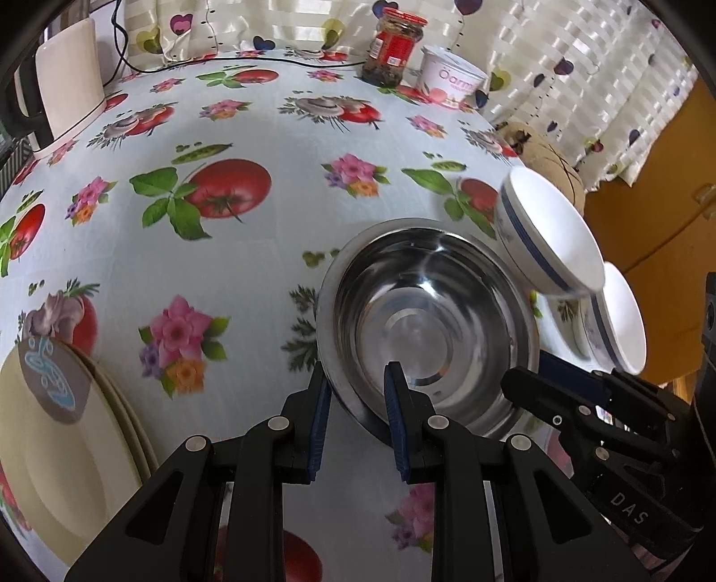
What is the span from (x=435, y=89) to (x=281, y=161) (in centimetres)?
31.2

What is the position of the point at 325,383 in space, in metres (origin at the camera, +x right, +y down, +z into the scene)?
(-0.012, 0.032, 0.101)

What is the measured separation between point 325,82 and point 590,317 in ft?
1.364

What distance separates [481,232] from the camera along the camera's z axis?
22.4 cm

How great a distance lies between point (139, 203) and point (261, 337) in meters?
0.149

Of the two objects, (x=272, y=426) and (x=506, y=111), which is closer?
(x=272, y=426)

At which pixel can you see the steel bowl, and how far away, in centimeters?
(430,323), 16.2 centimeters

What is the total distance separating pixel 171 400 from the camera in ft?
0.377

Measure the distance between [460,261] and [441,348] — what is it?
5.4 cm

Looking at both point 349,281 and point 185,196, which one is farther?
point 185,196

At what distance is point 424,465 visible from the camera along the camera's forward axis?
0.208 feet

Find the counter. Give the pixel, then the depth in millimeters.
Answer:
(251, 251), 161 millimeters

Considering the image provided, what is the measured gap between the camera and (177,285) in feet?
0.460

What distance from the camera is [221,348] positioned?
134mm

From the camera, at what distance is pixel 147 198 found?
0.156 meters

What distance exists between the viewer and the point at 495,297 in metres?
0.155

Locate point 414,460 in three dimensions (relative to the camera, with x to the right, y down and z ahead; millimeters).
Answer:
(16, 44, 65)

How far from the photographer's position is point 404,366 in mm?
149

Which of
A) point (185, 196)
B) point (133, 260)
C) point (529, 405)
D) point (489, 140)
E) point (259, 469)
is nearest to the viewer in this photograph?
point (259, 469)
